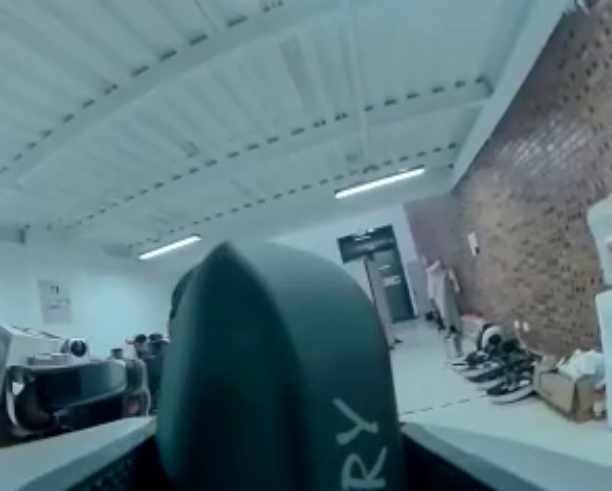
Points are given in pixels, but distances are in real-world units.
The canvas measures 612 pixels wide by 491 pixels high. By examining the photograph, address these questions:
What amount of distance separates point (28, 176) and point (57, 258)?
1985mm

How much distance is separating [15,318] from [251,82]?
3726mm

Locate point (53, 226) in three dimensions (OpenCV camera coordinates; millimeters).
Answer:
(-3460, -317, 3589)

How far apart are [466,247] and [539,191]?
8.068 feet

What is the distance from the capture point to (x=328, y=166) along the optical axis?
4.169 meters

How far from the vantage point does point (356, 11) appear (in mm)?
1638

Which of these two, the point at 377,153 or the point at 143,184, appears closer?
the point at 143,184

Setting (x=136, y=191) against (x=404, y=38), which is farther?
(x=136, y=191)

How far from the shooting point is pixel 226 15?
5.431 feet

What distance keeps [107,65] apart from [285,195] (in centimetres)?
332.5

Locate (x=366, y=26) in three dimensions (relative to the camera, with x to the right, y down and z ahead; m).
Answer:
(0.438, -1.538, 1.986)

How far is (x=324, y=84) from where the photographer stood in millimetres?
2546

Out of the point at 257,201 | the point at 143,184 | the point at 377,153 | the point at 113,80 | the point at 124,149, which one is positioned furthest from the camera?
the point at 257,201

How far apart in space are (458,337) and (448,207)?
227.4 centimetres

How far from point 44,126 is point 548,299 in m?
4.596

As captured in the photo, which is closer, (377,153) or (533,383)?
(533,383)

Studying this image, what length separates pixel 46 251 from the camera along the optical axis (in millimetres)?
3509

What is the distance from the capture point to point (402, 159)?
175.98 inches

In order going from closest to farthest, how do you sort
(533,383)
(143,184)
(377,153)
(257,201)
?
(533,383) → (143,184) → (377,153) → (257,201)

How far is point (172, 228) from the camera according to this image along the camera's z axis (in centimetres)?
502.0

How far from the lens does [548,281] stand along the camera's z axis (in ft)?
8.262

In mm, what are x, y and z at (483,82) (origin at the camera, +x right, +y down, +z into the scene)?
(1795, -1656, 2828)

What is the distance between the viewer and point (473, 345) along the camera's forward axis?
4.082 m
